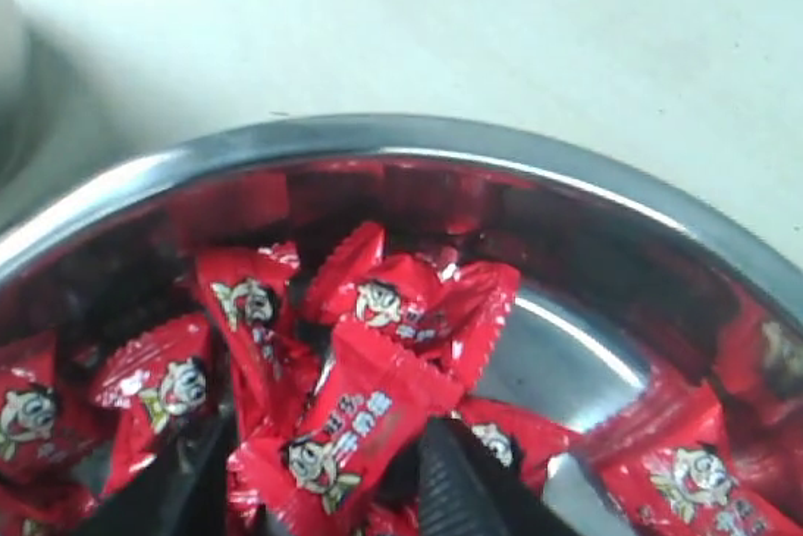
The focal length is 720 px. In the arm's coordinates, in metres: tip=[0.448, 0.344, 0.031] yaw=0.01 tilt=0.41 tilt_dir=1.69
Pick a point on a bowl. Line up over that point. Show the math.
Bowl: at (645, 284)
Spot straight below the gripper: (331, 438)
Error right in the image ≈ 0.062 m
Error up in the image ≈ 0.032 m
Image right, in the arm's axes = (cos(yaw), sin(yaw)) = (cos(0.01), sin(0.01)) = (1.000, 0.010)
Image up, in the arm's axes = (-sin(yaw), cos(yaw)) = (-0.010, 1.000)
Move = error right · image right + error up · image up = 0.062 · (1.000, 0.010) + 0.032 · (-0.010, 1.000) = (0.062, 0.033) m
New position = tip + move = (0.448, 0.344) + (0.062, 0.033) = (0.510, 0.377) m
Length of the move = √(0.062² + 0.033²) = 0.070 m
Already lined up (within 0.02 m)? 0.070 ≥ 0.02, so no
